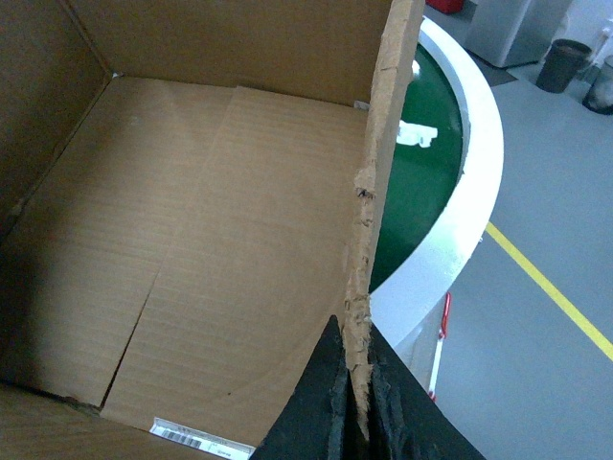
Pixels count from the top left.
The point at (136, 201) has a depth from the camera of 323 millimetres.
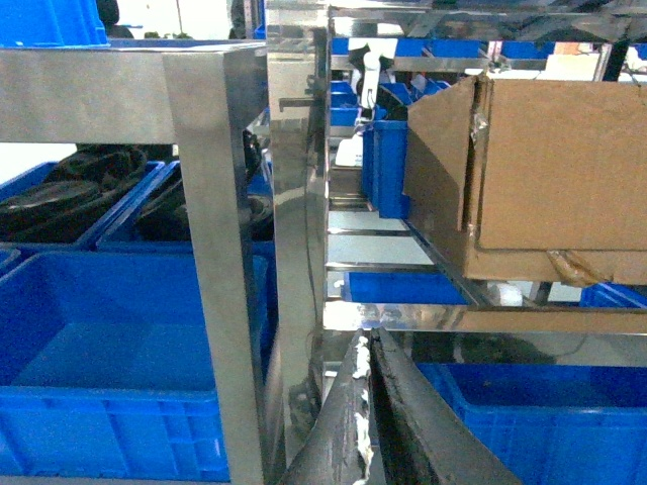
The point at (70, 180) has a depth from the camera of 1017 millimetres.
